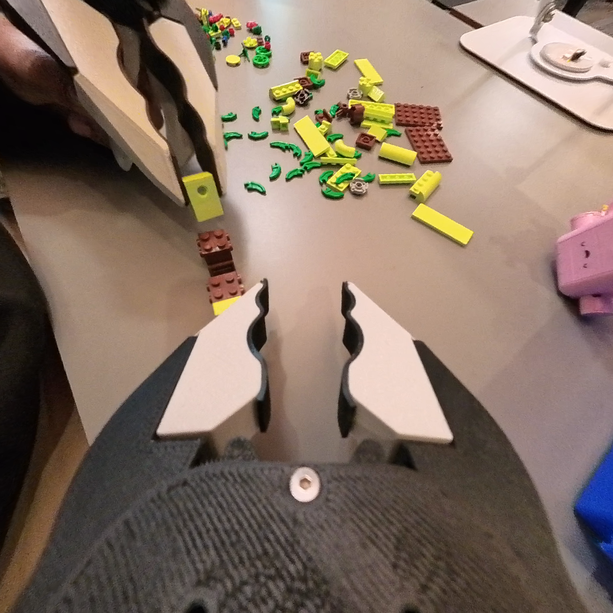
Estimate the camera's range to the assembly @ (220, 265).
0.157 meters

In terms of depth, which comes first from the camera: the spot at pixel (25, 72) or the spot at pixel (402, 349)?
the spot at pixel (402, 349)

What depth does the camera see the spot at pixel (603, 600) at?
0.123 meters

